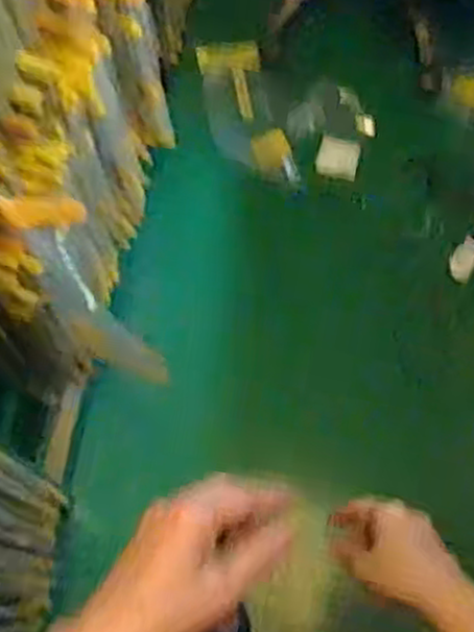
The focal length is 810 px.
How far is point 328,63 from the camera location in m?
1.712

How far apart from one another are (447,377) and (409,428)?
0.378 feet

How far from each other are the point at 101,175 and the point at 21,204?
24.3 cm

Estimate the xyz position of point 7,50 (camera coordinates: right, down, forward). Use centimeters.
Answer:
(-24.1, -28.1, 88.7)

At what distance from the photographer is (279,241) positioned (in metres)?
1.610

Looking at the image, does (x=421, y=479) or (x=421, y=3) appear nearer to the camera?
(x=421, y=479)

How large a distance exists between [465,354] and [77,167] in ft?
2.515

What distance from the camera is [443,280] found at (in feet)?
4.893

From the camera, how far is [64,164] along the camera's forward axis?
3.254 ft

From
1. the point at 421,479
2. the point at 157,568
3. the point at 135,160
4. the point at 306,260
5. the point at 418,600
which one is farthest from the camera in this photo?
the point at 306,260

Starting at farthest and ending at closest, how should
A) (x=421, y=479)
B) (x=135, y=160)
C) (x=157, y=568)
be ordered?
(x=421, y=479) > (x=135, y=160) > (x=157, y=568)

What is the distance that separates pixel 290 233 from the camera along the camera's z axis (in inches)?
63.12

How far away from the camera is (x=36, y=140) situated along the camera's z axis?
92.9cm

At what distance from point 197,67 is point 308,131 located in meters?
0.286

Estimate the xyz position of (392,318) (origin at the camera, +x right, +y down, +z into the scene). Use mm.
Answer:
(293, 5, 1514)

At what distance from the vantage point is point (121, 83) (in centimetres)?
117.4

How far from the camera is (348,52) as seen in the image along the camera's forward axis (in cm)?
170.3

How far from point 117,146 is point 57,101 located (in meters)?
0.230

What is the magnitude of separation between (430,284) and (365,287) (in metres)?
0.124

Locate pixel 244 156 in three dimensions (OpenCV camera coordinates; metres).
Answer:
(0.018, -0.335, 1.729)

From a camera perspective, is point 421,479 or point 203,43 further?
point 203,43

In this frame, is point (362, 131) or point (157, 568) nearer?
point (157, 568)

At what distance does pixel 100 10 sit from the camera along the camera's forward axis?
3.605 ft
